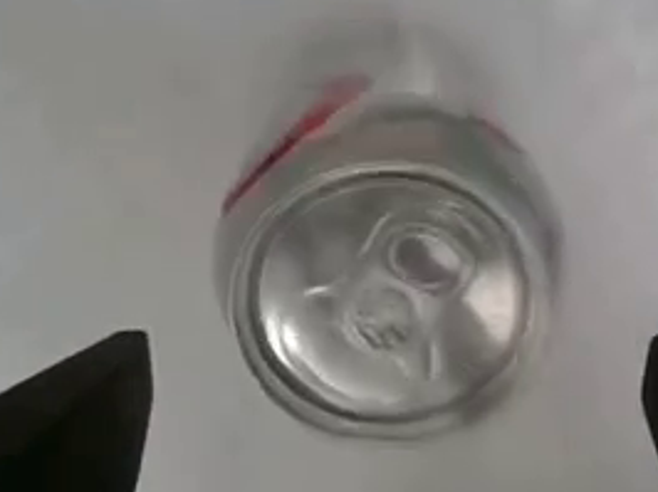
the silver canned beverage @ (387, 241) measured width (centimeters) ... 11
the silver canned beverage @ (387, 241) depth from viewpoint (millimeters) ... 265
